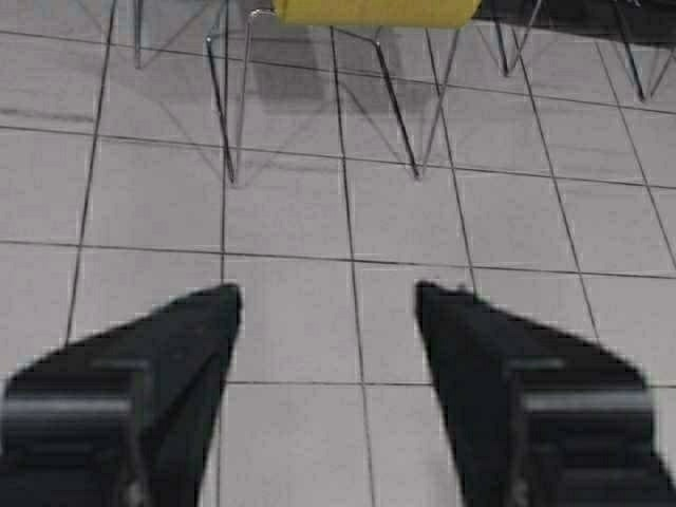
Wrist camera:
Operator: Compute the depth of the tiled floor located at column 350, row 232 in camera coordinates.
Robot: 1.60 metres
Operator: Compute the norm of the vector from the tiled floor located at column 350, row 232 to the spot at column 92, row 83.
Robot: 0.68 metres
Operator: Give an estimate of the distance between the spot at column 414, row 62 and the spot at column 51, row 160.
Robot: 0.97 metres
